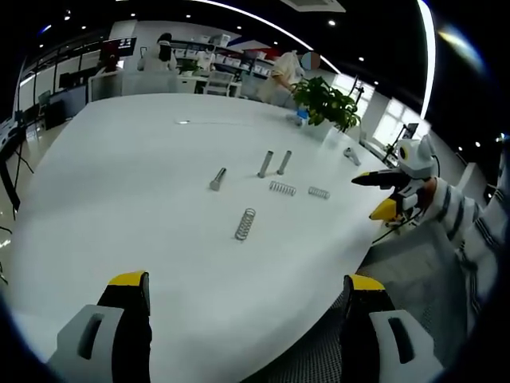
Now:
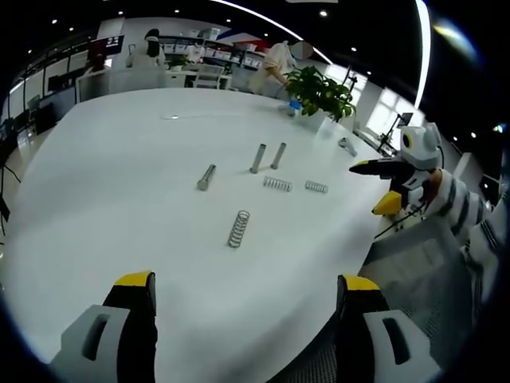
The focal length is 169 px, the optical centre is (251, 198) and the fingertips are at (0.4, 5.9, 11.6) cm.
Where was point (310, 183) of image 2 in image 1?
[313, 188]
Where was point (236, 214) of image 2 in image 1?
[243, 212]
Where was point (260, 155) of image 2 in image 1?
[268, 162]
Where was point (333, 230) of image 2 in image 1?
[336, 234]
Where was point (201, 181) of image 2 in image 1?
[213, 182]
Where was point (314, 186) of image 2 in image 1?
[316, 191]
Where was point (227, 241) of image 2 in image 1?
[234, 234]
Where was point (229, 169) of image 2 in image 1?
[238, 173]
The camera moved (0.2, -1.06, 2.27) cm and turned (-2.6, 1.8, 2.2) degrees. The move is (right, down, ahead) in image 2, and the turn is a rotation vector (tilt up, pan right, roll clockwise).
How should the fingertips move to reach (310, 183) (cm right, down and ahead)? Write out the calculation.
In image 1: (313, 188)
Lens distortion: small
Corrected for the turn = (313, 188) rotated by (2.6, -1.8, -2.2) degrees = (307, 178)
Shift in y = 178 - 183 = -5 px, too small to triangulate
Estimated depth ≈ 33.5 cm
Right of the camera ≈ 12.3 cm
Down from the camera ≈ -3.2 cm
Offset = (right, down, depth) - fingertips = (12.3, -3.2, 33.5) - (0.4, 5.9, 11.6) = (11.9, -9.1, 21.9) cm
Would the fingertips close on that exact spot? no
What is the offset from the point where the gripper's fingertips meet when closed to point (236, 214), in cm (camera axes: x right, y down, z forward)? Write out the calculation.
In image 1: (243, 212)
Lens distortion: small
Corrected for the turn = (243, 212) rotated by (2.6, -1.8, -2.2) degrees = (238, 205)
Shift in y = 205 - 214 = -9 px, too small to triangulate
Estimated depth ≈ 23.2 cm
Right of the camera = (x - centre x) × depth / focal length = (236 - 251) × 23.2 / 169 = -2.1 cm
Down from the camera = (y - centre y) × depth / focal length = (214 - 198) × 23.2 / 169 = 2.2 cm
Offset = (right, down, depth) - fingertips = (-2.1, 2.2, 23.2) - (0.4, 5.9, 11.6) = (-2.5, -3.7, 11.6) cm
Would the fingertips close on that exact spot? no
